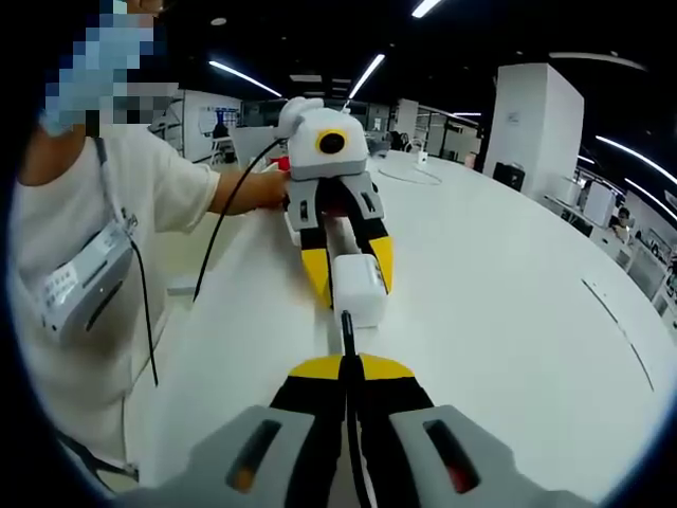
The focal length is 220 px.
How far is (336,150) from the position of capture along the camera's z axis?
197 millimetres

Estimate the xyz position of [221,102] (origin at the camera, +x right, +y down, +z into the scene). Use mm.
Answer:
(-3720, -4502, 4458)

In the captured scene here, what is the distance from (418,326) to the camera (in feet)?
0.553

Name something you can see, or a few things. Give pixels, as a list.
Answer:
- black Type-C cable (345,328)

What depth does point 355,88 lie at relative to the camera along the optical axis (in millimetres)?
4581

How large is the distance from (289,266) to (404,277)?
11.9 centimetres

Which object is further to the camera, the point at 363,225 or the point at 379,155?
the point at 379,155

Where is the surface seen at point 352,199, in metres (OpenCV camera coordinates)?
(0.002, -0.059, 0.220)

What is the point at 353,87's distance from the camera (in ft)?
14.970

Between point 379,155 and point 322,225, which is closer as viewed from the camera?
point 322,225

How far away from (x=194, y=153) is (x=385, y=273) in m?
6.249

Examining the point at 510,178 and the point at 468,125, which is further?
the point at 468,125

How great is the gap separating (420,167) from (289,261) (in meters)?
0.885

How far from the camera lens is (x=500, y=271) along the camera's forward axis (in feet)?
0.820

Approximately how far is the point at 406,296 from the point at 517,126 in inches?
129.58

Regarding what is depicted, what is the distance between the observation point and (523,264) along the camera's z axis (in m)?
0.275

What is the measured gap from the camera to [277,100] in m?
4.987

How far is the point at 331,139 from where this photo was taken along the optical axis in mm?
187
